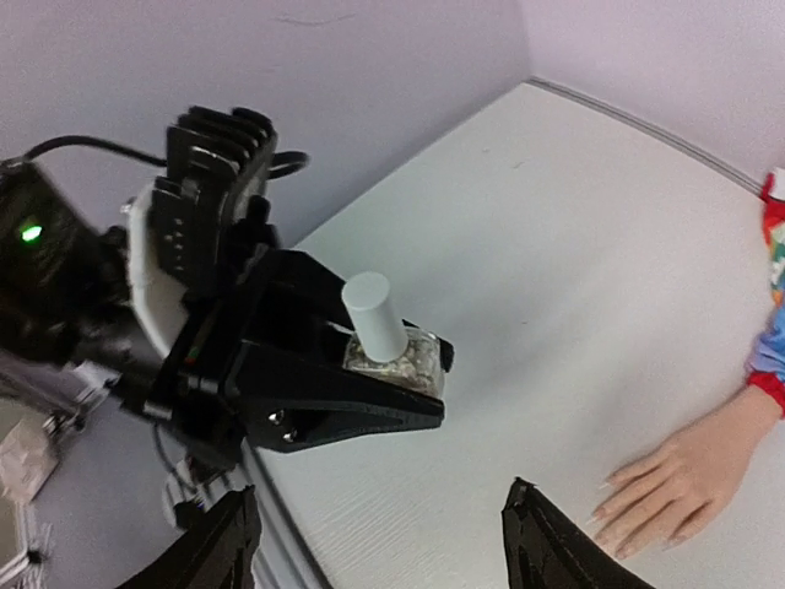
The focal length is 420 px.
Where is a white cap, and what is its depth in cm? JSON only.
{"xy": [380, 328], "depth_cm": 14.0}
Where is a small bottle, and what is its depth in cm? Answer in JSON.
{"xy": [399, 355], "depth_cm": 15.1}
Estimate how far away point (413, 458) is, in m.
0.403
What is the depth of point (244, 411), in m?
0.150
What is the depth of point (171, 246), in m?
0.106
